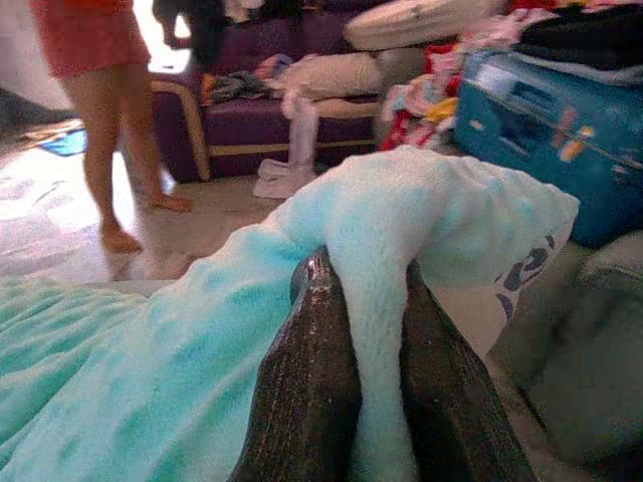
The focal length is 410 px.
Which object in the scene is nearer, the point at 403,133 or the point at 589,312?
the point at 589,312

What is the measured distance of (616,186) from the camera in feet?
2.205

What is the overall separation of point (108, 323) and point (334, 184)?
134 mm

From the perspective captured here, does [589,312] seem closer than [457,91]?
Yes

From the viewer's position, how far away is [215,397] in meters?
0.092

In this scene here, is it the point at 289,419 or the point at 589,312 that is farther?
the point at 589,312

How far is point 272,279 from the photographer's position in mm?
110

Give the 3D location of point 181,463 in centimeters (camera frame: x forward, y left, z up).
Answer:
(8.3, 2.9, -4.6)

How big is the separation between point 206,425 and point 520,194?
12.7 cm

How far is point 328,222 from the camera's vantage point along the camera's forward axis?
0.311 ft

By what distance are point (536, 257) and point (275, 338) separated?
121mm

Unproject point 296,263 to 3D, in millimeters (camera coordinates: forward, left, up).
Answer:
(113, 7, -7)

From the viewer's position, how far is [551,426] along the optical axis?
2.836ft

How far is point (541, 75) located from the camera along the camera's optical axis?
2.760 ft

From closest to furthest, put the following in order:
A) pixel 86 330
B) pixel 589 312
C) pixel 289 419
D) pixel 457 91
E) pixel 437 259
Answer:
pixel 289 419, pixel 437 259, pixel 86 330, pixel 589 312, pixel 457 91

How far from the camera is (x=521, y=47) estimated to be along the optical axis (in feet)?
2.987

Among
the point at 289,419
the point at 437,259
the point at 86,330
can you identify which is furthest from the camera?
the point at 86,330

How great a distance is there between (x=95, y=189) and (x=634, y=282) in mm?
1488

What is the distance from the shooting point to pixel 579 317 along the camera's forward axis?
73.4cm

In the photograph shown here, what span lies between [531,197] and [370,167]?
0.080 metres

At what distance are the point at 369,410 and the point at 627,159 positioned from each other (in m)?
0.777

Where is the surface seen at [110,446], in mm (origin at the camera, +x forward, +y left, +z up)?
(93, 48, -47)

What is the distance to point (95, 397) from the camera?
0.364 feet
